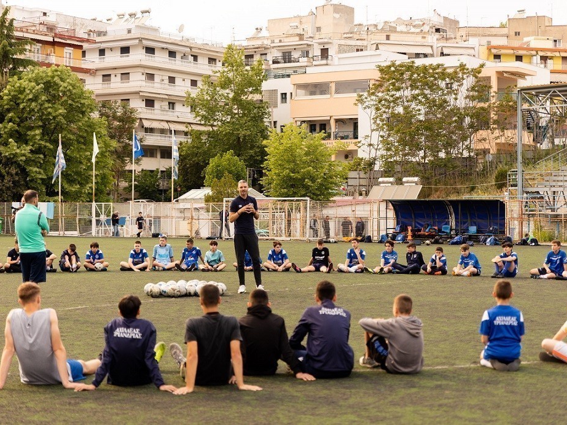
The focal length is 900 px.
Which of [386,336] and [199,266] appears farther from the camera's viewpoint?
[199,266]

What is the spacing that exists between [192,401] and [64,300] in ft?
30.8

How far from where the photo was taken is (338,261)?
104 ft

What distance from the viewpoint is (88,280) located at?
22.0m

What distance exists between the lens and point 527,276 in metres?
23.7

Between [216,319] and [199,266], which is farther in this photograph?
[199,266]

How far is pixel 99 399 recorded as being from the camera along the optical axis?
815 centimetres

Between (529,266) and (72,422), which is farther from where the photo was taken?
(529,266)

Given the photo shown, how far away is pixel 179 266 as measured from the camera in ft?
83.4

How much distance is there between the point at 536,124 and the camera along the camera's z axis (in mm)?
54129

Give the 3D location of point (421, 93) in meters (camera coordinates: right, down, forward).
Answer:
(10.53, -9.15, 69.15)

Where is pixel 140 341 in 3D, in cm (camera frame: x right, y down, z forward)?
(-134, 121, 847)

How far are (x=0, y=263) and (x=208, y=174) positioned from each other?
5157cm

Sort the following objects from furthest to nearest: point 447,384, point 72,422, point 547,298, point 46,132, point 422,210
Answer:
1. point 46,132
2. point 422,210
3. point 547,298
4. point 447,384
5. point 72,422

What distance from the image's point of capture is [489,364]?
31.6ft

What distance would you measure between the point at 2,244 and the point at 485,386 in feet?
122

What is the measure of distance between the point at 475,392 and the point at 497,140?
225 feet

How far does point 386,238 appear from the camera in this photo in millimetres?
48103

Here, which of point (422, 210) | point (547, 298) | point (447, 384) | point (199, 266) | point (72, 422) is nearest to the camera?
point (72, 422)

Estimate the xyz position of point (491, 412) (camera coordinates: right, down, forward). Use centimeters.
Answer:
(176, 170, 766)

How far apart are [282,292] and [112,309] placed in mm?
4530

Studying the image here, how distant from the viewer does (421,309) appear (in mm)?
15336

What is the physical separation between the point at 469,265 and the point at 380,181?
34633mm
